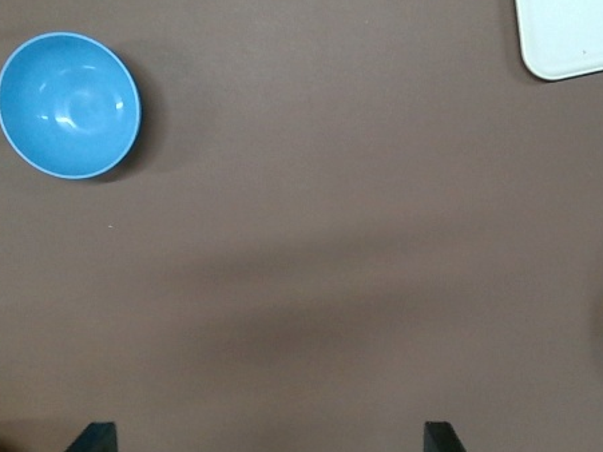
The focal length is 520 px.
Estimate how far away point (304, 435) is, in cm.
61.7
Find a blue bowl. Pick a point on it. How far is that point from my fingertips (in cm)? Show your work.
Where the fingertips would meet: pixel (272, 433), depth: about 16.4 cm
Blue bowl: pixel (67, 100), depth: about 52.6 cm
Forward = object depth - fingertip depth = 52.6 - 16.4 = 36.2 cm
Right of the fingertips: about -23.2 cm
Down from the fingertips: about -20.1 cm
Total distance = sqrt(forward^2 + right^2 + down^2) = sqrt(36.2^2 + (-23.2)^2 + (-20.1)^2) = 47.5 cm
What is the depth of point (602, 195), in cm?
56.3
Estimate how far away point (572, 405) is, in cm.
61.4
